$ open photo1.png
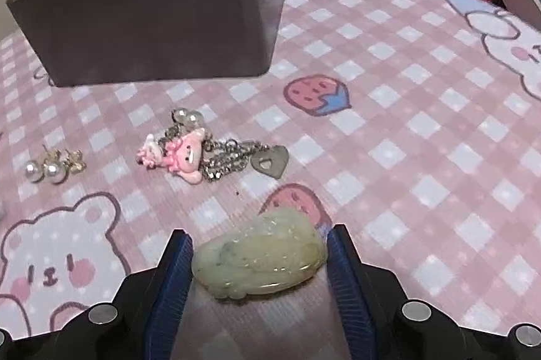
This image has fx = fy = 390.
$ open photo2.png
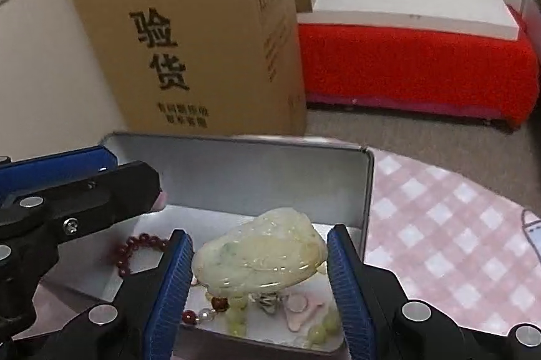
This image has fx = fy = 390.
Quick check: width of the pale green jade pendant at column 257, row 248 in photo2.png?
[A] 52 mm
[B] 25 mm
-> [B]
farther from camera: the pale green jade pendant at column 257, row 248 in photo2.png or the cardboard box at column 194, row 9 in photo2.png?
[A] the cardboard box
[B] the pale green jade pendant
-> [A]
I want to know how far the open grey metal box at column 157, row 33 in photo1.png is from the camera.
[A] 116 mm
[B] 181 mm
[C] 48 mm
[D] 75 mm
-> [B]
